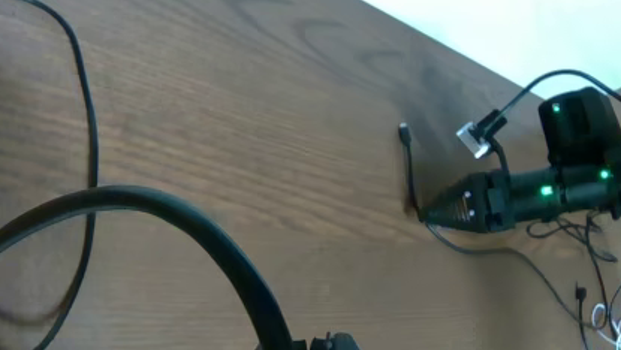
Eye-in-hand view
more distant of point (x=458, y=320) / point (x=292, y=310): Point (x=458, y=320)
point (x=154, y=165) depth: 39.8 centimetres
point (x=497, y=241) distance from lens: 71.6 centimetres
point (x=15, y=102) depth from viewpoint: 34.4 centimetres
